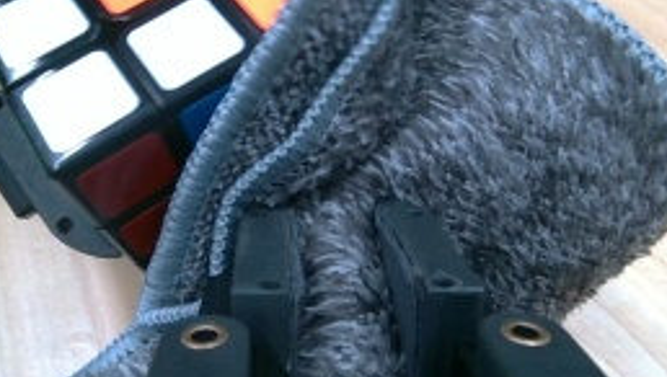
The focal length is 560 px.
Which sits further from the lens, the spot at (582,246) or the spot at (417,267)?
Answer: The spot at (582,246) is deeper.
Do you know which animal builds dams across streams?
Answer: Beavers build dams across streams, using branches and mud.
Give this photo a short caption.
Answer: Gripper holding a fluffy cloth
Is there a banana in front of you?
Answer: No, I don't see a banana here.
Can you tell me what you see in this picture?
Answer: My black gripper jaws are around a fuzzy grey cloth with stitched edges, with a colourful puzzle cube behind it on a pale wooden surface.
Does the camera see the spot at (55,331) from a shorter distance than the spot at (192,210)?
Answer: No
please estimate depth for the shaggy grey microfibre cloth at pixel (502,138)
Round it.
Answer: Maybe 10 cm.
